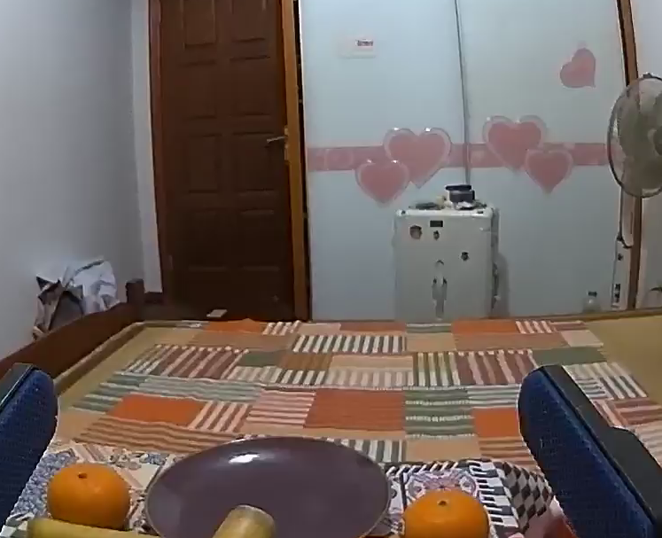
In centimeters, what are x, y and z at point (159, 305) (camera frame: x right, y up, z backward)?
(-100.6, -22.4, -312.1)

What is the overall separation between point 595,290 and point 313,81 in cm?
154.5

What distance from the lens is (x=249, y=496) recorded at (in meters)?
0.435

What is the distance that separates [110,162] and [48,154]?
1.921 feet

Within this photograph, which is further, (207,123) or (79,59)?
(207,123)

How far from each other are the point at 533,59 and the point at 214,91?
5.606ft

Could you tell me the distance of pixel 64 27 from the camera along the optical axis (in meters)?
2.112

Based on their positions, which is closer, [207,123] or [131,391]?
[131,391]

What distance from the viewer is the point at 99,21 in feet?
7.994

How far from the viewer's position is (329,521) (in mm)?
399

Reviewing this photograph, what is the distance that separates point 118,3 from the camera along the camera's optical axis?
2635mm

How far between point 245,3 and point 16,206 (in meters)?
1.715

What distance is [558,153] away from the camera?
2.168 metres

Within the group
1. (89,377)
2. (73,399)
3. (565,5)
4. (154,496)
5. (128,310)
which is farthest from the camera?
(565,5)

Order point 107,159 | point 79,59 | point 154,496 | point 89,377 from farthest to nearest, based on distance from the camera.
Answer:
point 107,159
point 79,59
point 89,377
point 154,496

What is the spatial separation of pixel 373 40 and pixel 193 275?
1.679m

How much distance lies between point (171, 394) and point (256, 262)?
6.419 ft

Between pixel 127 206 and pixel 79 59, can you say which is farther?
pixel 127 206

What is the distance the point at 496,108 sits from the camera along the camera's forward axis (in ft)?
7.122

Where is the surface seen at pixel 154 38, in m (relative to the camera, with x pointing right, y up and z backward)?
(-1.006, 1.319, -2.842)

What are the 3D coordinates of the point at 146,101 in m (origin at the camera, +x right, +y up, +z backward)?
(-1.053, 0.954, -2.917)

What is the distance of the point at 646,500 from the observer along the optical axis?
0.073 metres

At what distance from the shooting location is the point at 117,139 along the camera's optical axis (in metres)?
2.716
